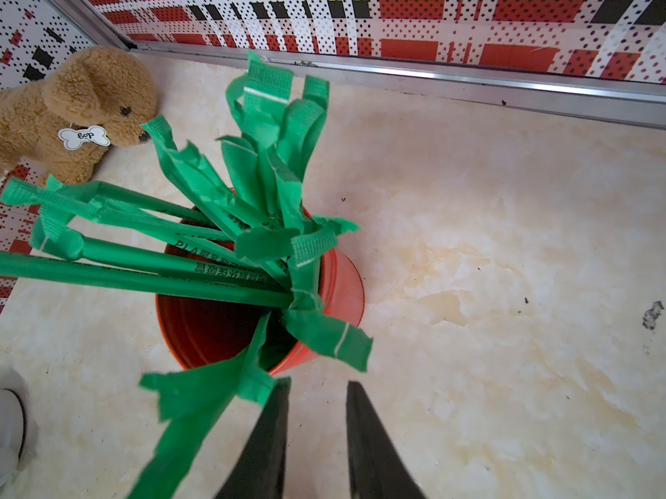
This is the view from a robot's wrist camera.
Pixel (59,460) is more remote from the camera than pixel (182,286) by 0.205 m.
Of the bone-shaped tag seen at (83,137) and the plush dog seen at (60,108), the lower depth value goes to the plush dog.
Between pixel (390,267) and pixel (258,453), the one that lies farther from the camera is pixel (390,267).
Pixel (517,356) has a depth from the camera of 0.247 m.
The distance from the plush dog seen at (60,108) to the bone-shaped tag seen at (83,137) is 0.072 m.
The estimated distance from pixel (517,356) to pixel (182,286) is 0.262 m.
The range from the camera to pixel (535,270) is 0.258 m.
